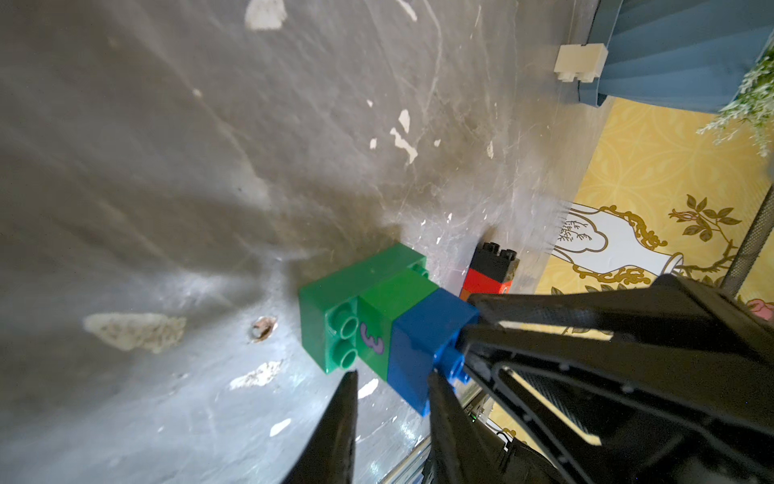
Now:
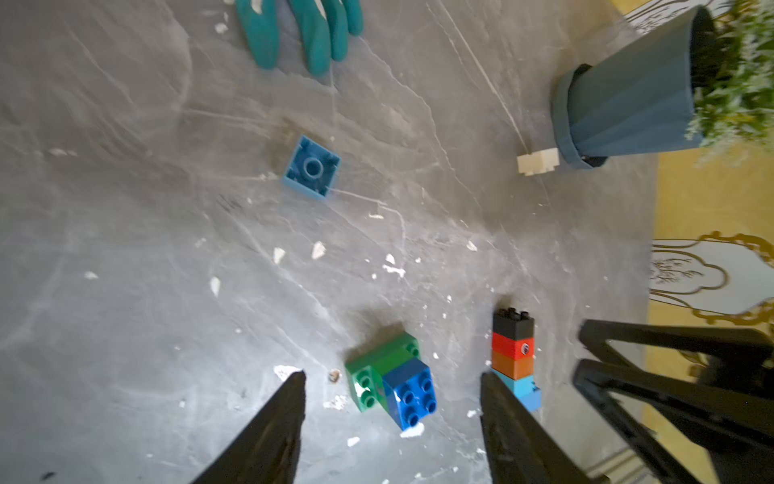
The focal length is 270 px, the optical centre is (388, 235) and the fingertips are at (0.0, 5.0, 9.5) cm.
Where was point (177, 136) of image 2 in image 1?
out of view
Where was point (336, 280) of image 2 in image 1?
[298, 119]
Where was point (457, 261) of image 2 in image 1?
[473, 165]
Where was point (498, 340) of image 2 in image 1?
[475, 279]
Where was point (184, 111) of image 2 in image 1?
out of view
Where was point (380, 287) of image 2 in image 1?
[377, 170]
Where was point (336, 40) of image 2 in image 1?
out of view
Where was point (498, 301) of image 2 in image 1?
[485, 232]
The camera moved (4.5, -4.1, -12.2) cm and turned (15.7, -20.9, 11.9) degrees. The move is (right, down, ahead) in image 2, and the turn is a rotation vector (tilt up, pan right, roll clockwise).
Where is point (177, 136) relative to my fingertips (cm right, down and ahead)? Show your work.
Same point in image 1: out of view, so can't triangulate
Estimated depth ≈ 17.0 cm
Right of the camera ≈ -13.3 cm
Down from the camera ≈ -5.8 cm
Offset = (right, down, depth) - fingertips = (-13.3, -5.8, 17.0) - (0.0, 5.0, 9.5) = (-13.3, -10.8, 7.5) cm
Is that point where the fingertips would close? no
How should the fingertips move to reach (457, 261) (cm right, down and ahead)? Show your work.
Same point in image 1: (473, 165)
Lens distortion: small
Corrected for the turn = (473, 165) rotated by (-15.7, 20.9, -11.9) degrees = (581, 205)
Disparity in x = 581 - 457 = 124 px
Pixels from centre = 581 - 388 = 193 px
Depth = (focal length · move right - pixels from centre · move ahead) / disparity = (270 · 4.5 - 193 · (-12.2)) / 124 = (1215 - (-2354.6)) / 124 = 3569.6 / 124 = 28.8 cm
Right of the camera ≈ 7.4 cm
Down from the camera ≈ 2.6 cm
Offset = (right, down, depth) - fingertips = (7.4, 2.6, 28.8) - (0.0, 5.0, 9.5) = (7.4, -2.4, 19.3) cm
Is that point where the fingertips would close? no
